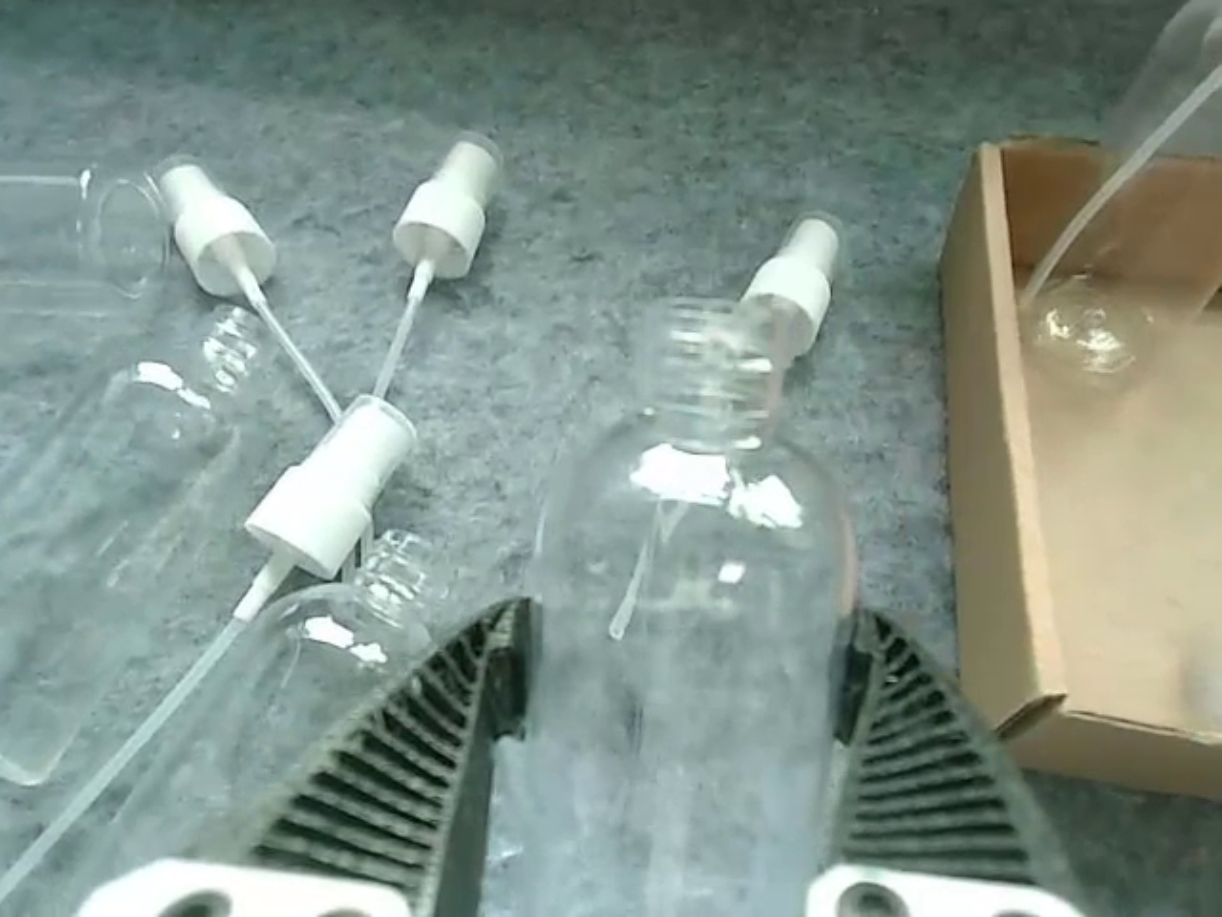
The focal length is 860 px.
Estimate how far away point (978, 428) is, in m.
0.20
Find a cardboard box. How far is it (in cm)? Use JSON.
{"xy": [1083, 488], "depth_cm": 22.1}
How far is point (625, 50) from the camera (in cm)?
31.9
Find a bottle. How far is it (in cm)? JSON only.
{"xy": [694, 562], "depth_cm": 10.9}
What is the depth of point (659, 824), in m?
0.12
